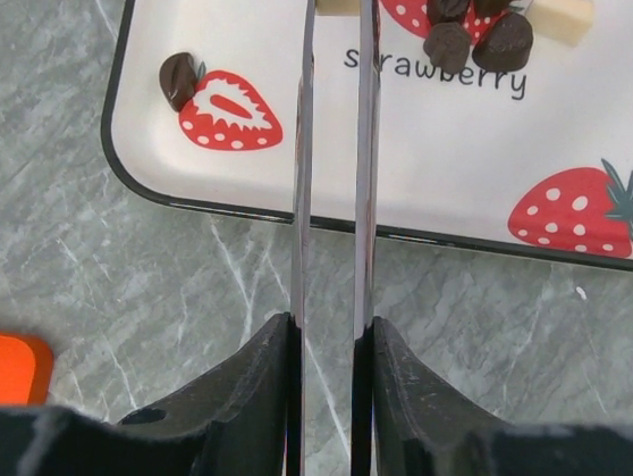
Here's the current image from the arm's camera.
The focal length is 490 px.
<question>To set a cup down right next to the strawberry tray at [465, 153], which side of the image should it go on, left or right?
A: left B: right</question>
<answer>B</answer>
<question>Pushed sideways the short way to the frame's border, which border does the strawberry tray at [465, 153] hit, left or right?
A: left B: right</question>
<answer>B</answer>
